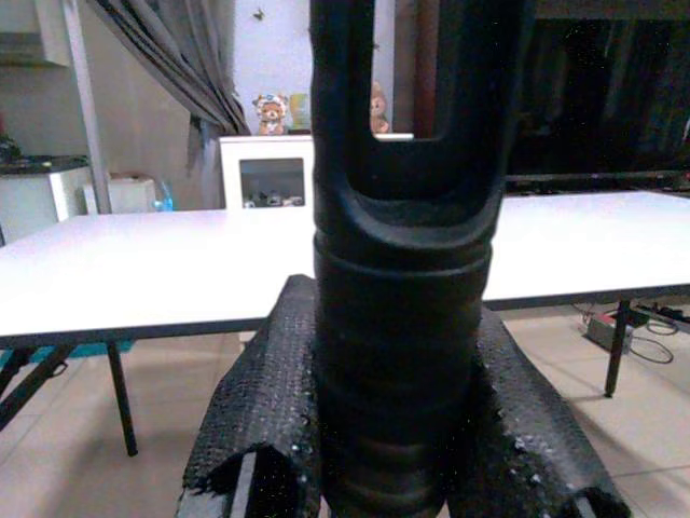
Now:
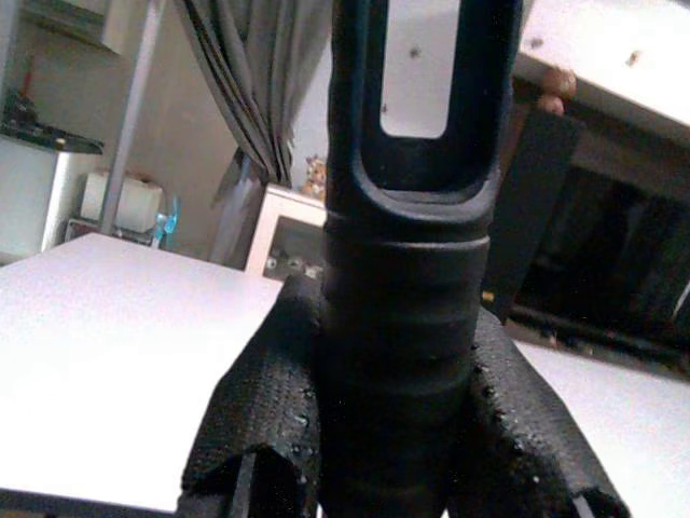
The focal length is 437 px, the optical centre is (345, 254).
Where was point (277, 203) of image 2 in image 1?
[234, 149]
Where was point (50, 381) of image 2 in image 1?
[29, 292]
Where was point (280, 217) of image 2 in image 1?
[241, 160]
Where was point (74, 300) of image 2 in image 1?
[51, 252]
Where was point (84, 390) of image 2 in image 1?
[54, 291]
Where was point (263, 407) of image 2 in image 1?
on the gripper
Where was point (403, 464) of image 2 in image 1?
on the gripper
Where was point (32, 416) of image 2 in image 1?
[16, 308]
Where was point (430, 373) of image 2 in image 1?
on the gripper
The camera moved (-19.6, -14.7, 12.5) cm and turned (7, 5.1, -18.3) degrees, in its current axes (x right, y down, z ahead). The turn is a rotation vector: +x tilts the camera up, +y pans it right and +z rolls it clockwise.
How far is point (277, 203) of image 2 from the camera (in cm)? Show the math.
In image 1: (234, 149)
Lens distortion: small
Corrected for the turn = (234, 149) rotated by (-7, -5.1, 18.3) degrees = (226, 166)
Shift in x = 226 - 277 = -51 px
Pixels from centre = 226 - 345 = -119 px
Depth = (focal length * move right - pixels from centre * move ahead) / shift = (437 * (-19.6) - (-119) * 12.5) / (-51) = (-8565.2 - (-1487.5)) / (-51) = -7077.7 / (-51) = 138.8 cm
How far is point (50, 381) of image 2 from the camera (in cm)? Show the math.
In image 1: (29, 292)
Lens distortion: small
Corrected for the turn = (29, 292) rotated by (-7, -5.1, 18.3) degrees = (-40, 234)
Shift in y = 234 - 381 = -147 px
Pixels from centre = 234 - 254 = -20 px
Depth = (focal length * move down - pixels from centre * move ahead) / shift = (437 * (-14.7) - (-20) * 12.5) / (-147) = (-6423.9 - (-250)) / (-147) = -6173.9 / (-147) = 42.0 cm
